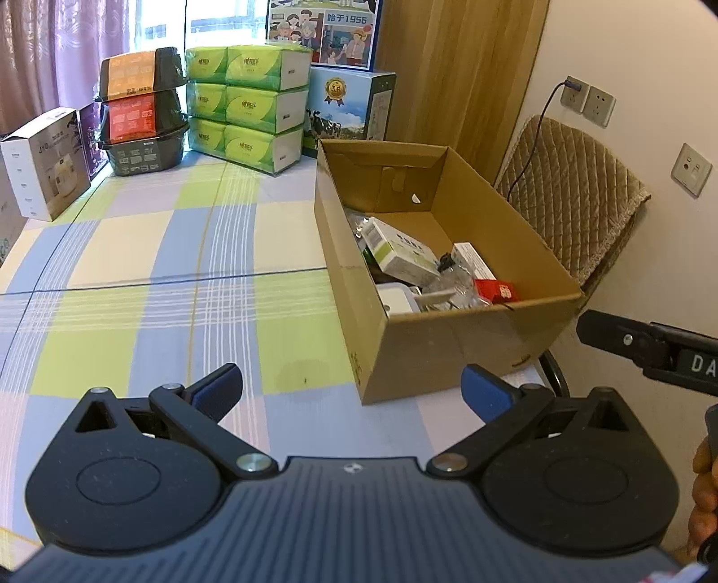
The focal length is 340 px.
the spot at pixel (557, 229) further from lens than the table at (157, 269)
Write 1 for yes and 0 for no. 1
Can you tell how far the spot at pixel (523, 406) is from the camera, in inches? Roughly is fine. 3 in
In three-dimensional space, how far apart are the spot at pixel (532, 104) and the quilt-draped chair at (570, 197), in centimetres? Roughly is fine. 34 cm
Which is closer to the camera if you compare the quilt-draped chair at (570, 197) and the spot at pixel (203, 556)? the spot at pixel (203, 556)
